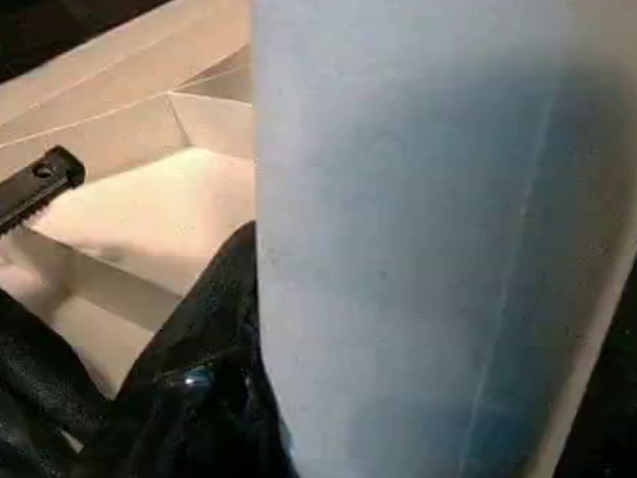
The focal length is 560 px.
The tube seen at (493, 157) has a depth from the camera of 4.6 centimetres.
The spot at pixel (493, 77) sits 4.3 centimetres from the camera.
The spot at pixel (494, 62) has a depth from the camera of 4.2 centimetres.
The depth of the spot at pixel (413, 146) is 4.7 centimetres.
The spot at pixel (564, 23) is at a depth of 4.1 centimetres.
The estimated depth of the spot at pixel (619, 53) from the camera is 4.2 centimetres.
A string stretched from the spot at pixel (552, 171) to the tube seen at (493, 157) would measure 0.5 centimetres.
